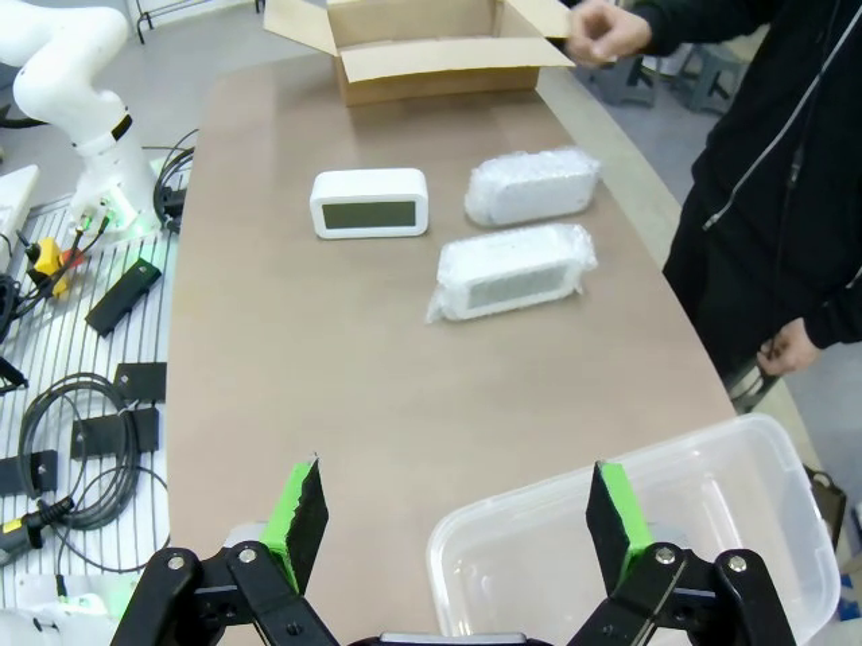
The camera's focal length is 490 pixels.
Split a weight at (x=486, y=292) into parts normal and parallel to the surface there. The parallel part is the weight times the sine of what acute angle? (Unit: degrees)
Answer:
89 degrees.
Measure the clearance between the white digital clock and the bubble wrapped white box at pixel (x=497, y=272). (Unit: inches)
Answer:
3 inches.
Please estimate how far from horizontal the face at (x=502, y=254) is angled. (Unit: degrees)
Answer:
1 degree.
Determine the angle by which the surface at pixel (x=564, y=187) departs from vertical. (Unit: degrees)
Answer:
2 degrees.
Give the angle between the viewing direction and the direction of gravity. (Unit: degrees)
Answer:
34 degrees.
